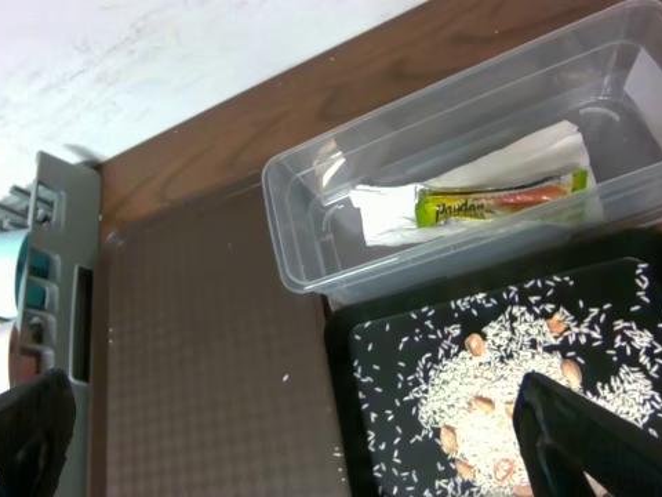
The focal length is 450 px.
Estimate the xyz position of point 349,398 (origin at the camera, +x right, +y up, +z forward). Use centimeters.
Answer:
(1.6, -13.4, 40.4)

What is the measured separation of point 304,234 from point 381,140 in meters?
0.11

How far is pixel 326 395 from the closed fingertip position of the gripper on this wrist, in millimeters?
335

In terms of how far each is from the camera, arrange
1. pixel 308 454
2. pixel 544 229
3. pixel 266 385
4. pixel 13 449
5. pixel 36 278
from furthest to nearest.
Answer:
pixel 36 278 > pixel 266 385 > pixel 308 454 > pixel 544 229 > pixel 13 449

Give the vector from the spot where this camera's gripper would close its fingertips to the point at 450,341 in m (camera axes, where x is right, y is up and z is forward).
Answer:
(0.110, -0.045, 0.300)

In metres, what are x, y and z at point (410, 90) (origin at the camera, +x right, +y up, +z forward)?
(0.085, 0.173, 0.497)

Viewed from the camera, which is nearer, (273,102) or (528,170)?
(528,170)

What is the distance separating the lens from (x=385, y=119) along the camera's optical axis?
390 mm

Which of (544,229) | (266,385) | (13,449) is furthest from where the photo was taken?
(266,385)

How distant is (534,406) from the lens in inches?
3.65

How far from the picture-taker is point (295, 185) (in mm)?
419

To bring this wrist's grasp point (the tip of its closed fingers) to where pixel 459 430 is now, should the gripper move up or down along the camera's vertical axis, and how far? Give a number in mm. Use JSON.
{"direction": "down", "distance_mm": 111}

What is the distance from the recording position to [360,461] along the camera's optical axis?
0.38m

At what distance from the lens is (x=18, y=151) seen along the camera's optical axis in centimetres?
58.7

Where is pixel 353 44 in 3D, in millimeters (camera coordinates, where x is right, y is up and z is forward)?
(27, 247, 546)

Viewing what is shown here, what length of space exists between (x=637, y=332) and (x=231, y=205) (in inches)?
15.88

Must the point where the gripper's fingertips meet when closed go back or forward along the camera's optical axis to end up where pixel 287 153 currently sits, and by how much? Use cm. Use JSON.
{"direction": "forward", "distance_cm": 29.7}

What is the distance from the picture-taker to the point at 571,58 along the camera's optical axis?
1.241 feet

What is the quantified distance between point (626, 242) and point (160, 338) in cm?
45.8

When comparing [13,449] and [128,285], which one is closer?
[13,449]

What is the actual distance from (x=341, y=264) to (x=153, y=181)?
12.24 inches

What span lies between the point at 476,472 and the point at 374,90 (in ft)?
1.28

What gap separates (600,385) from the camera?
347 mm

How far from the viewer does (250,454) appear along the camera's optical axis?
42.0cm

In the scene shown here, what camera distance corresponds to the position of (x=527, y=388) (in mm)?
96

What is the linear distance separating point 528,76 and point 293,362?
0.33 meters

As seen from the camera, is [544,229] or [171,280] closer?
[544,229]
